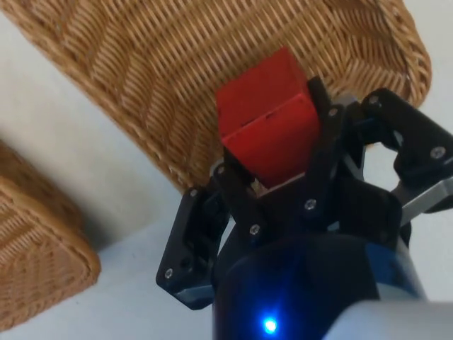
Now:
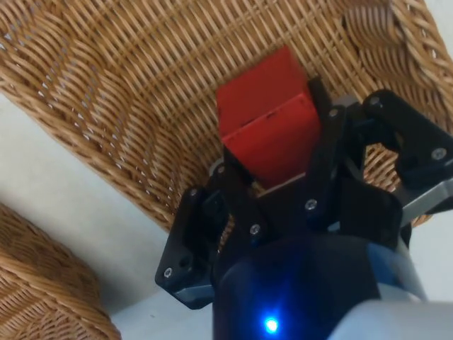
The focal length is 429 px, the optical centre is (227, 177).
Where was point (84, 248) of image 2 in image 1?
[67, 182]
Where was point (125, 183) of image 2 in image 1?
[100, 93]
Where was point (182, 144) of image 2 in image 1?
[157, 71]
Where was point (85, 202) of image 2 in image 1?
[68, 133]
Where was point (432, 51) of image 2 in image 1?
out of view
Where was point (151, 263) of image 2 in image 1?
[131, 199]
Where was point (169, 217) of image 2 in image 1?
[142, 131]
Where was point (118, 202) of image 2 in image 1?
[99, 134]
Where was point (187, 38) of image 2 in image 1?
out of view
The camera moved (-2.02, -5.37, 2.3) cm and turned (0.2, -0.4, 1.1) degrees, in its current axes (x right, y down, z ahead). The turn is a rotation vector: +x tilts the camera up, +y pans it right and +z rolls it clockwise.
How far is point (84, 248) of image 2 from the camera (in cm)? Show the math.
Match in image 1: (67, 182)
Lens distortion: small
With the camera's turn undone = (67, 182) rotated by (-0.2, 0.4, -1.1) degrees = (71, 187)
Parallax in y = 187 − 248 = -61 px
Pixels from centre = 187 − 177 = 10 px
Depth = (focal length × move down − pixels from centre × move ahead) / parallax = (429 × (-5.37) − 10 × 2.3) / (-61) = (-2303.73 − 23) / (-61) = -2326.73 / (-61) = 38.1 cm
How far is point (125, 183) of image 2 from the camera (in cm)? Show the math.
Match in image 1: (100, 93)
Lens distortion: small
With the camera's turn undone = (100, 93) rotated by (-0.2, 0.4, -1.1) degrees = (102, 97)
Parallax in y = 97 − 183 = -86 px
Pixels from centre = 97 − 177 = -80 px
Depth = (focal length × move down − pixels from centre × move ahead) / parallax = (429 × (-5.37) − (-80) × 2.3) / (-86) = (-2303.73 − (-184)) / (-86) = -2119.73 / (-86) = 24.6 cm
